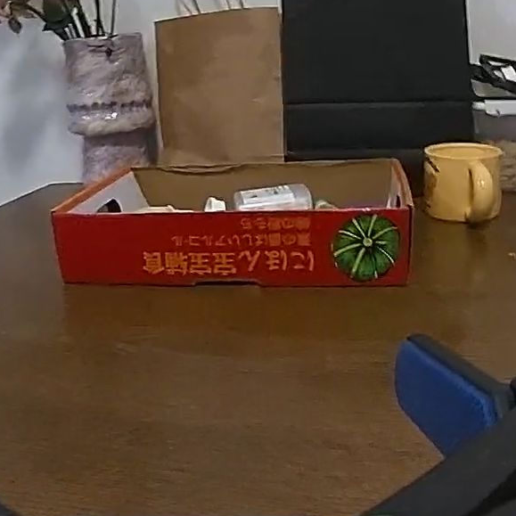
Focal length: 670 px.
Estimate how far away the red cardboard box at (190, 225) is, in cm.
60.1
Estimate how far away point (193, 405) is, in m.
0.395
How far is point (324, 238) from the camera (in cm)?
55.4
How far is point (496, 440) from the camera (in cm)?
7.2
